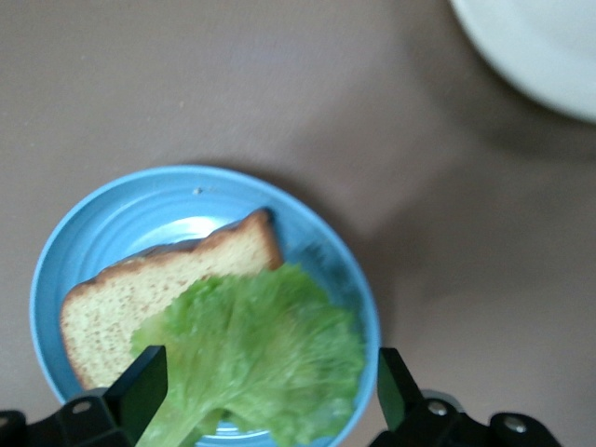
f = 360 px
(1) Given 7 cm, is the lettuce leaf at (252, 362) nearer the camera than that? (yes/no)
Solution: No.
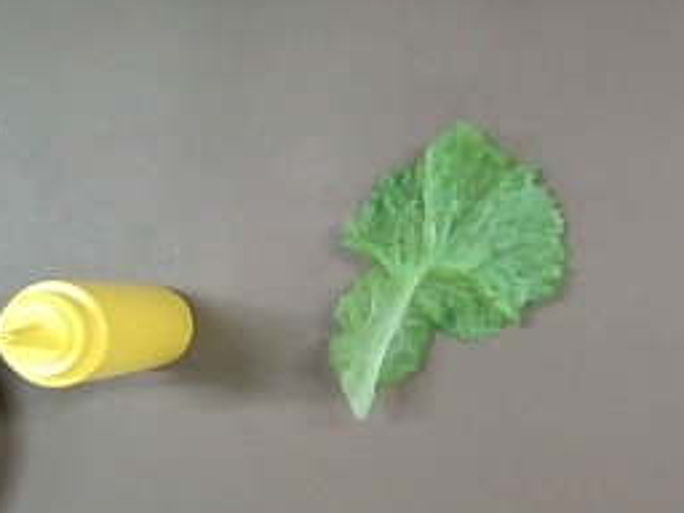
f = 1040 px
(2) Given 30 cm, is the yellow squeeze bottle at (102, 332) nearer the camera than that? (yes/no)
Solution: No.
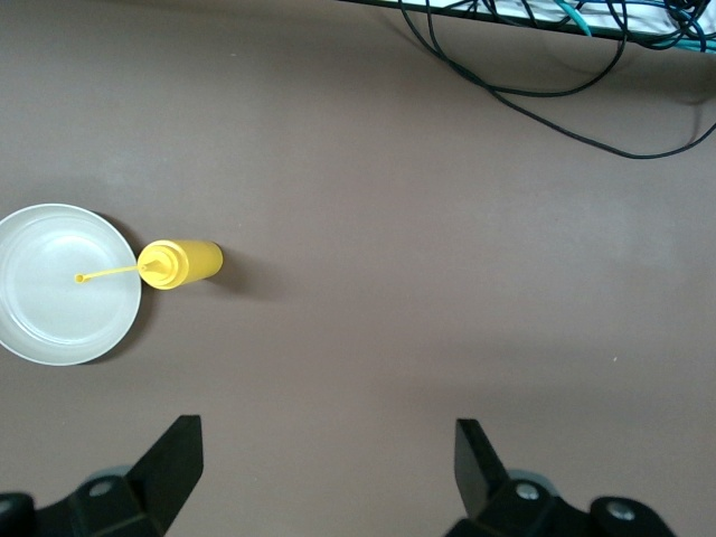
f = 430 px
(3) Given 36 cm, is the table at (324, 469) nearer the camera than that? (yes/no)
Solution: No.
